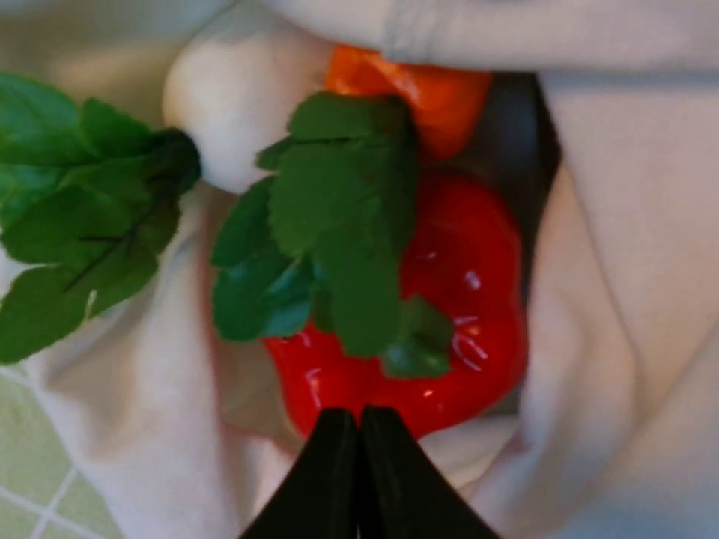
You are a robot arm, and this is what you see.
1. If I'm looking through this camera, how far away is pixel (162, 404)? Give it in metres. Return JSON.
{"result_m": 0.191}
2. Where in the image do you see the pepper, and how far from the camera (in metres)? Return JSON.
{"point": [464, 262], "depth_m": 0.171}
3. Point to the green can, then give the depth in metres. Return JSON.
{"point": null, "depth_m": null}
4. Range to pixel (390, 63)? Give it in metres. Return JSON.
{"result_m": 0.142}
